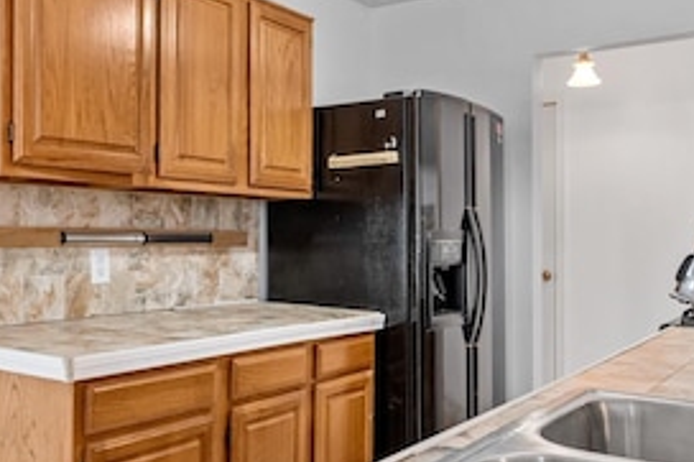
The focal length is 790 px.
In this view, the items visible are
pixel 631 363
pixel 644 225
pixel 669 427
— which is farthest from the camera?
pixel 644 225

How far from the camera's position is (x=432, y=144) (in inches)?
128

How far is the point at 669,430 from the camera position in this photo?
1.45m

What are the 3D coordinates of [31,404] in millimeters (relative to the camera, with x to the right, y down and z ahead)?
(-812, 449, 2014)

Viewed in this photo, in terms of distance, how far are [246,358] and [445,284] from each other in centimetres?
118

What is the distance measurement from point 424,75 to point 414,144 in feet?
4.19

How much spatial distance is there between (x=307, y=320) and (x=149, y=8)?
1.19 m

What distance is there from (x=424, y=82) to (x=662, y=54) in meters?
1.28

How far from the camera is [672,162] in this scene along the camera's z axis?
13.9 feet

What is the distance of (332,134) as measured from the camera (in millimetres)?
3464

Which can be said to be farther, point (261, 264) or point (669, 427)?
point (261, 264)

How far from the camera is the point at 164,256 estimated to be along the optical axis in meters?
3.14

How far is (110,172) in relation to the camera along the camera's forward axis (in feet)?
8.36

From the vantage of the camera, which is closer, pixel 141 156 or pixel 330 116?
pixel 141 156

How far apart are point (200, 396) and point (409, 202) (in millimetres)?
1262

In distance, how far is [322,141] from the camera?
350 cm

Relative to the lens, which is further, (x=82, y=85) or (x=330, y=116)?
(x=330, y=116)

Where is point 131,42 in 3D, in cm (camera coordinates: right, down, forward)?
(-70, -61, 259)

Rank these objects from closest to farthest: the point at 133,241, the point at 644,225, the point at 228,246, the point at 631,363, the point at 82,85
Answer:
the point at 631,363 → the point at 82,85 → the point at 133,241 → the point at 228,246 → the point at 644,225

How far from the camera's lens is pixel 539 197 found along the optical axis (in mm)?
4018

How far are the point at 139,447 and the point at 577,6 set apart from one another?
2938mm

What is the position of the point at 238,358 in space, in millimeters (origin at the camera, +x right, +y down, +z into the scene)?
(-338, 399, 2444)

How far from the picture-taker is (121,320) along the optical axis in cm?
279
